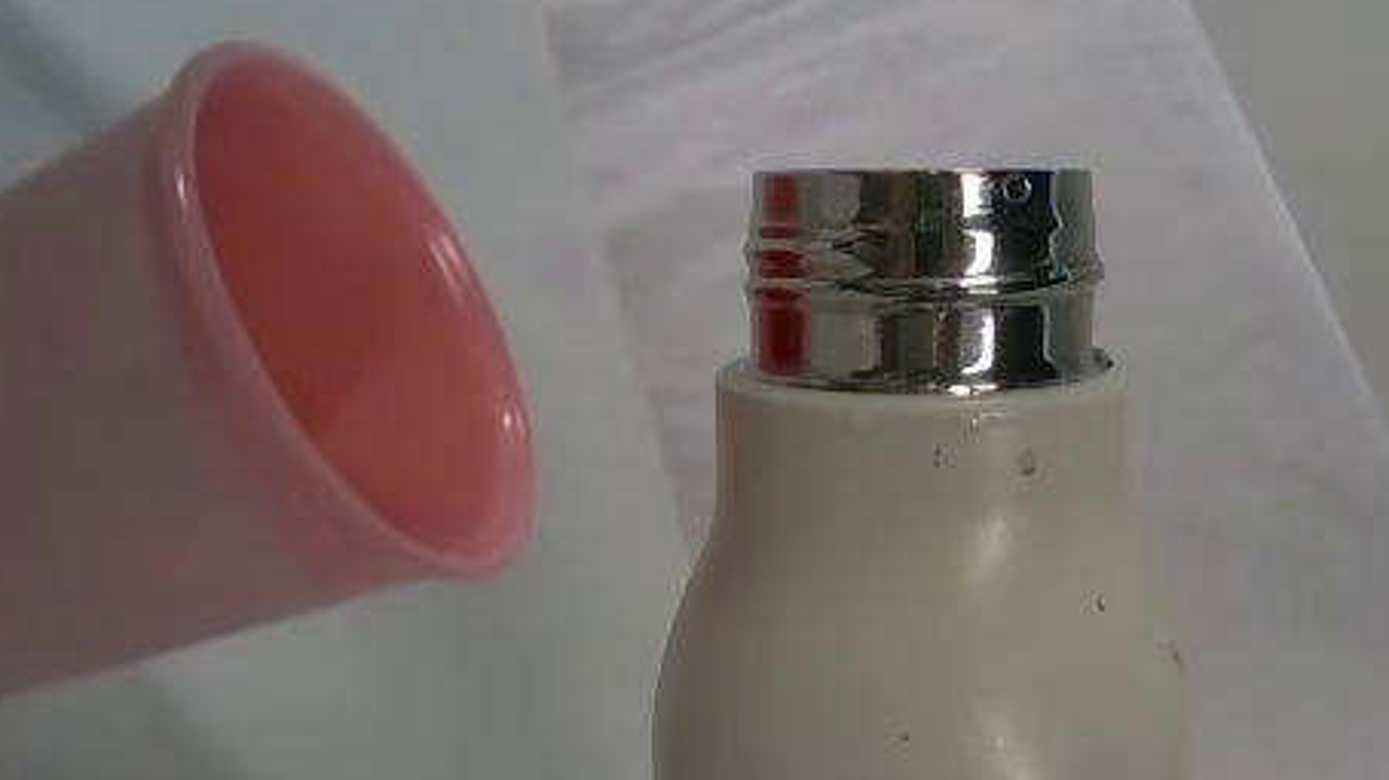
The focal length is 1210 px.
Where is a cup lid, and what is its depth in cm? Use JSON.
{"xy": [203, 371], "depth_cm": 11.7}
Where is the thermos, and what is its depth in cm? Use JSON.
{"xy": [928, 772], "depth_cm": 12.7}
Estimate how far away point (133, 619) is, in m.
0.14
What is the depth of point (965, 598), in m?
0.13
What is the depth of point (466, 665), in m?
0.30
